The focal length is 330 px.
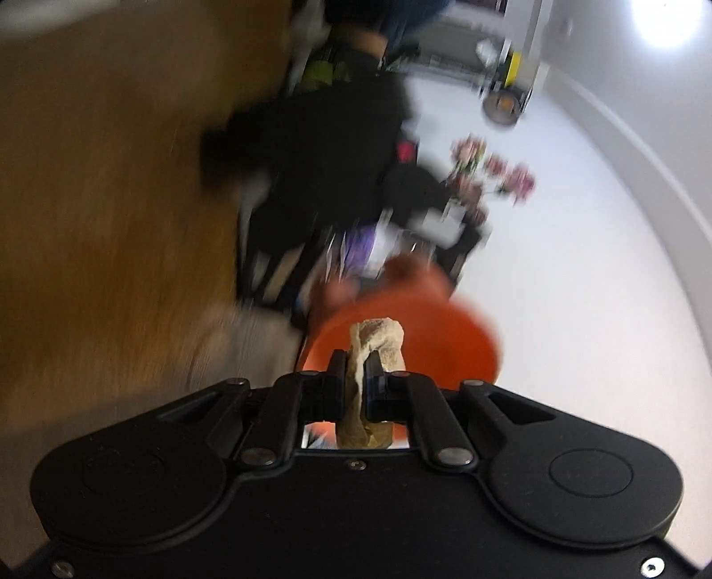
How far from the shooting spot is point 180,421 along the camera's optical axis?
2.80 inches

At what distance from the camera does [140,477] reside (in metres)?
0.044

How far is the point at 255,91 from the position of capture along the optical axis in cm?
16.3

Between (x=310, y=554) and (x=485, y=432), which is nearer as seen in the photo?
(x=310, y=554)

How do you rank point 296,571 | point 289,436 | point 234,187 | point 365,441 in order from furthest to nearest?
point 234,187 > point 365,441 > point 289,436 > point 296,571

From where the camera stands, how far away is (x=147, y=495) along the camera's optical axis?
0.131 feet

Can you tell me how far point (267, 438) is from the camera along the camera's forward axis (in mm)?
63

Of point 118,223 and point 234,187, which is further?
point 234,187

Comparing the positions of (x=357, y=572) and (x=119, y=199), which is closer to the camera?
(x=357, y=572)

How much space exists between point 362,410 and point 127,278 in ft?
0.306

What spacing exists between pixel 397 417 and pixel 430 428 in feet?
0.104

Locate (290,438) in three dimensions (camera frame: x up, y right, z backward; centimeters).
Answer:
(-3.1, -1.5, -6.5)

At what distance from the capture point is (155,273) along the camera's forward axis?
0.114 meters

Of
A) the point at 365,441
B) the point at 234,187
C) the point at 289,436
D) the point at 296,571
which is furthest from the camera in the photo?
the point at 234,187

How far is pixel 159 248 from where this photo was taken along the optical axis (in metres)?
0.115

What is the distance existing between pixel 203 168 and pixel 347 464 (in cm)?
13.9

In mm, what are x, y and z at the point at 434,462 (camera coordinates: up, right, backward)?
(-32, 14, -56)

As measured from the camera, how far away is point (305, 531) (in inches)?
1.54

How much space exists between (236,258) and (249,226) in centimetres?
2.2

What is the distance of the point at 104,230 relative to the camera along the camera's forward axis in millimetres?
79

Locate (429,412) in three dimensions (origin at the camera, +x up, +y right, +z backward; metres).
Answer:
(-0.030, 0.017, -0.077)

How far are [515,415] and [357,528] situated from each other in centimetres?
5.4
